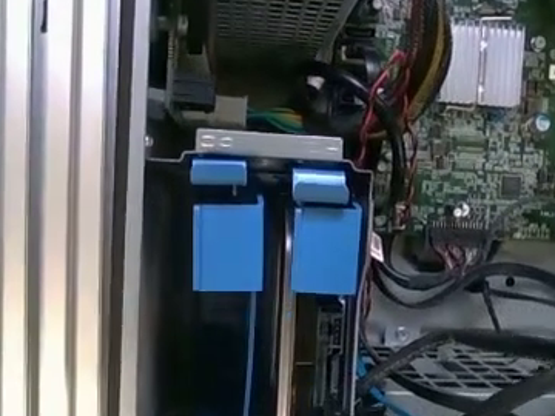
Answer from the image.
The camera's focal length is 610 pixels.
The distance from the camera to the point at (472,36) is 32.0 cm.
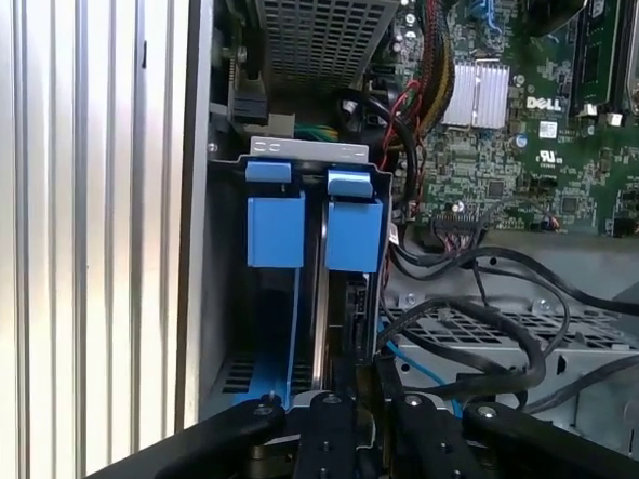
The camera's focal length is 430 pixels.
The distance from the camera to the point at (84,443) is 31.2 cm.
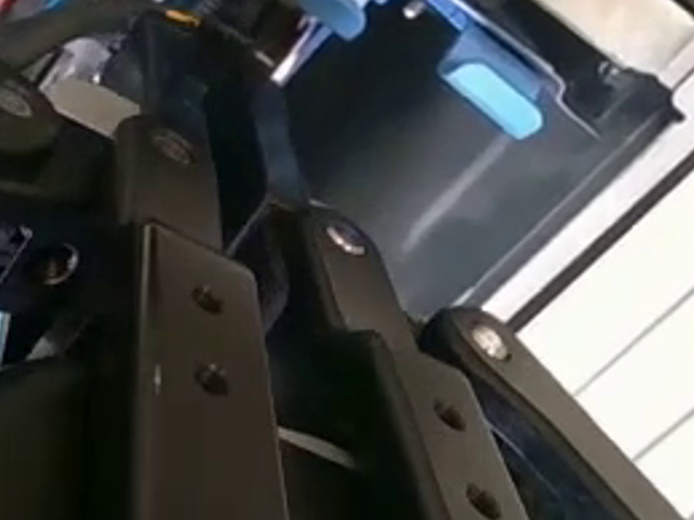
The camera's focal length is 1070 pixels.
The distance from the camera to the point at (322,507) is 9.3 cm.
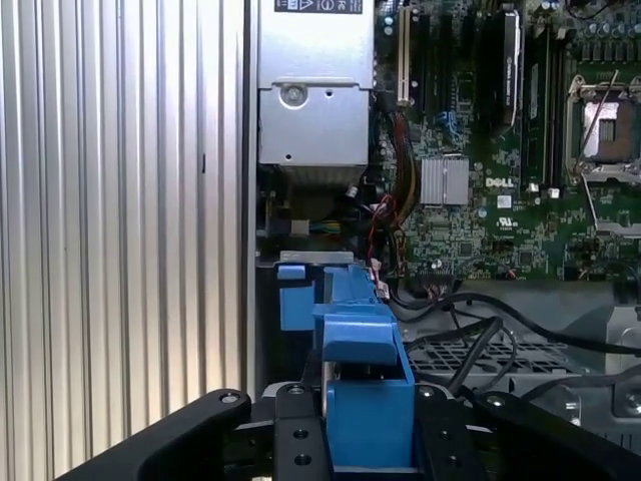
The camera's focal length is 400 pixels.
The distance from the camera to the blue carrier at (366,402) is 10.5 cm.
